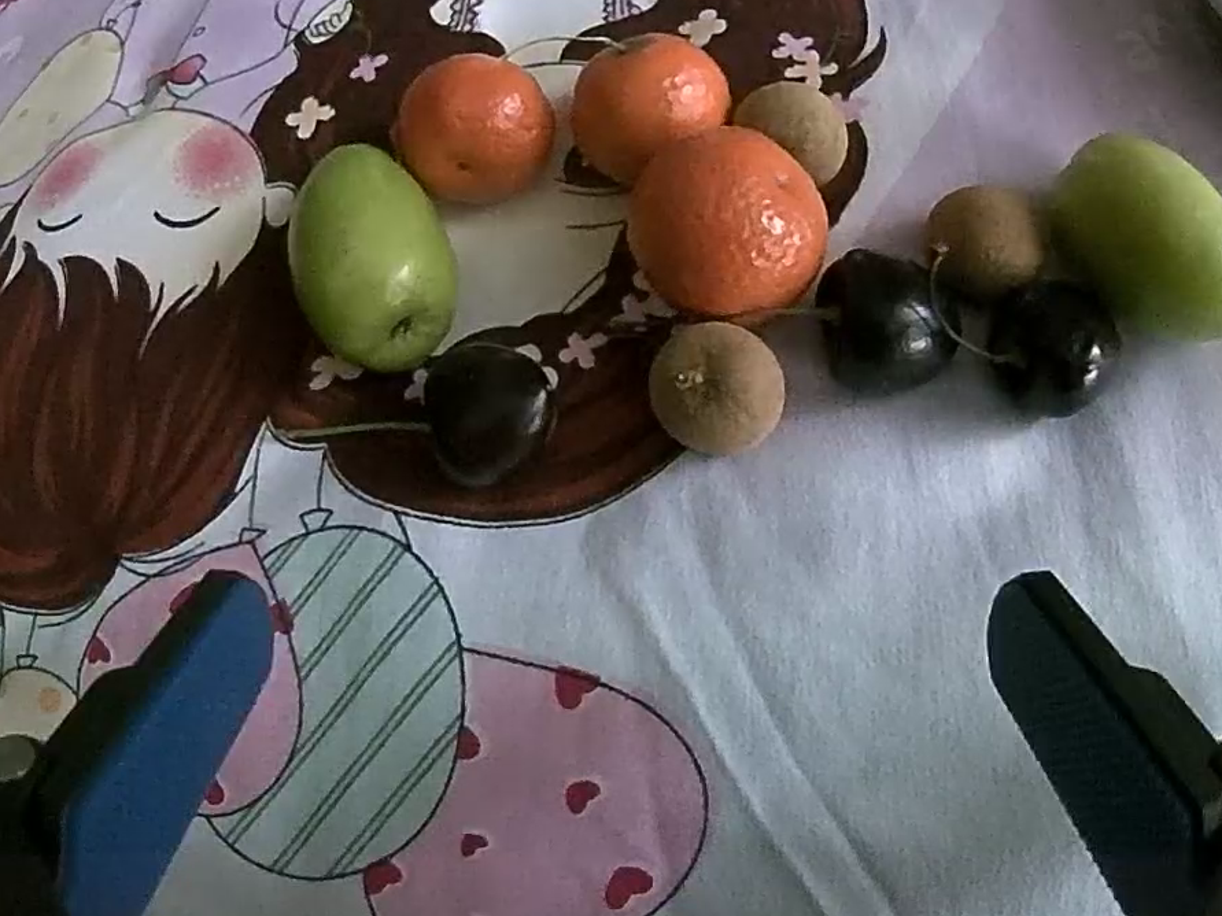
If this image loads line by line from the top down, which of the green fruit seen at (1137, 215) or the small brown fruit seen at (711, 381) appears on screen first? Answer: The green fruit
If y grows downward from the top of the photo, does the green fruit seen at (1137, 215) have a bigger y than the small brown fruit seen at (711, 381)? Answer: No
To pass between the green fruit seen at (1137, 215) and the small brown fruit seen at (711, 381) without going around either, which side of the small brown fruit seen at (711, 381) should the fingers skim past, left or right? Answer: Right
